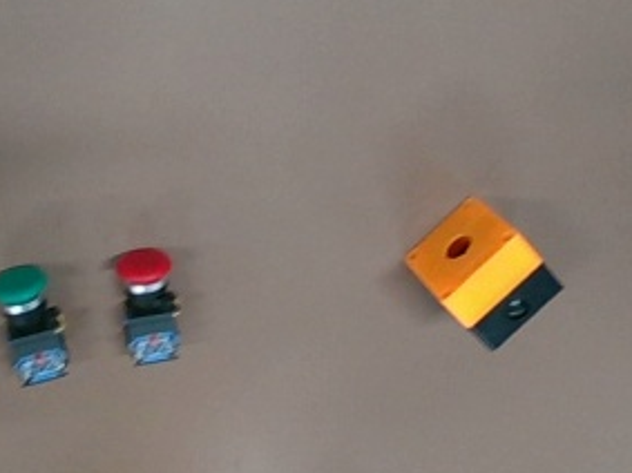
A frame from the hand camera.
Query: What's the distance from my viewpoint to the point at <246, 378>? Tell me briefly.
Result: Estimated at 679 mm.
Query: What's the distance from my viewpoint to the point at <503, 74>? Tell me briefly.
Result: Estimated at 634 mm.
Query: What's the distance from my viewpoint to the point at <16, 81>? Tell me briefly.
Result: Estimated at 539 mm.
